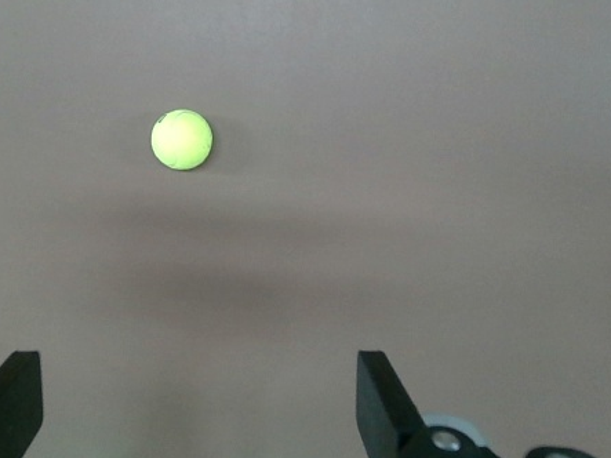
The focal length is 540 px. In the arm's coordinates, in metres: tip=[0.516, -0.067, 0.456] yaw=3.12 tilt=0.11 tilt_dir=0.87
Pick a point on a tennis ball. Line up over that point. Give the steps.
Tennis ball: at (182, 134)
Going straight down, the gripper lands at: (252, 143)
Error right in the image ~ -0.071 m
Error up in the image ~ 0.018 m
Image right, in the arm's axes = (cos(yaw), sin(yaw)) = (cos(3.12), sin(3.12)) = (-1.000, 0.022)
Image up, in the arm's axes = (-sin(yaw), cos(yaw)) = (-0.022, -1.000)
Move = error right * image right + error up * image up = -0.071 * (-1.000, 0.022) + 0.018 * (-0.022, -1.000) = (0.071, -0.020) m
Goal = tip + move = (0.516, -0.067) + (0.071, -0.020) = (0.587, -0.087) m
Distance to move = sqrt(0.071**2 + (-0.020)**2) = 0.074 m
Lined up before the move (within 0.02 m)? 0.074 >= 0.02, so no
